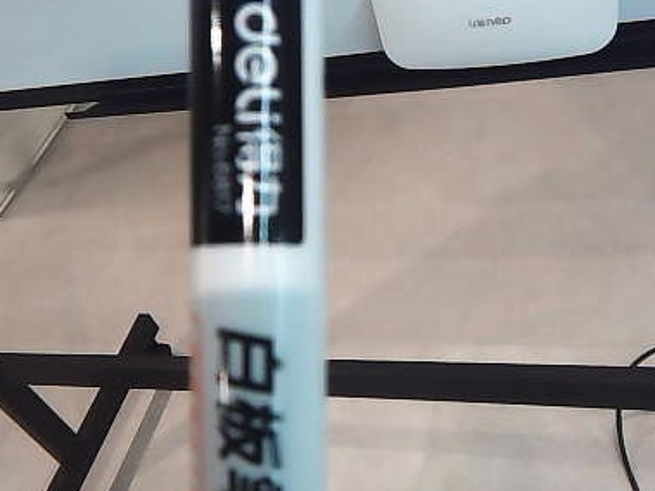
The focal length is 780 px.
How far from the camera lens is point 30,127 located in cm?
202.0

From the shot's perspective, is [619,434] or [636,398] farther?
[619,434]

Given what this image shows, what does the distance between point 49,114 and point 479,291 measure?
1327mm

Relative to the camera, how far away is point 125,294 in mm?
1500

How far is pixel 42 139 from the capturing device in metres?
2.018

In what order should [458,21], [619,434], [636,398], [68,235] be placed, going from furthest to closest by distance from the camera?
1. [68,235]
2. [619,434]
3. [636,398]
4. [458,21]

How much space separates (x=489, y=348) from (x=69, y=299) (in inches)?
33.06

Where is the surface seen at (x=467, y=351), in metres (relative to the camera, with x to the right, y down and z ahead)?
(0.208, 0.158, 1.156)

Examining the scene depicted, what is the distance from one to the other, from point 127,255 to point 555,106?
88.3cm

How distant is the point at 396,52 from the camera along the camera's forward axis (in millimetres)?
467

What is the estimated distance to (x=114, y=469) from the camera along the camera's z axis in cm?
121.1

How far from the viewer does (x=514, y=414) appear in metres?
1.059

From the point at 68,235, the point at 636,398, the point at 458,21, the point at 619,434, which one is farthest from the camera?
the point at 68,235

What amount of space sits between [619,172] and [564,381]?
0.730 m

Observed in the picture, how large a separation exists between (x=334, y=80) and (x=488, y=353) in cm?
72.2

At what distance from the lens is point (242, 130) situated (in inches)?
3.09

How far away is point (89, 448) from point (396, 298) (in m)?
0.526

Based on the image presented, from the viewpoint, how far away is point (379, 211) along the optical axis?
1.438 meters

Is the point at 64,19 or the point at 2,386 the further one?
the point at 2,386

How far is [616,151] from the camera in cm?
135.8

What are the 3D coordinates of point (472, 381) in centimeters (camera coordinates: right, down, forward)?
(13.6, 12.7, 72.6)

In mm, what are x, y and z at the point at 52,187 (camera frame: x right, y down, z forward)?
(-637, -133, 1855)

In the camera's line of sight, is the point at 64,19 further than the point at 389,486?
No
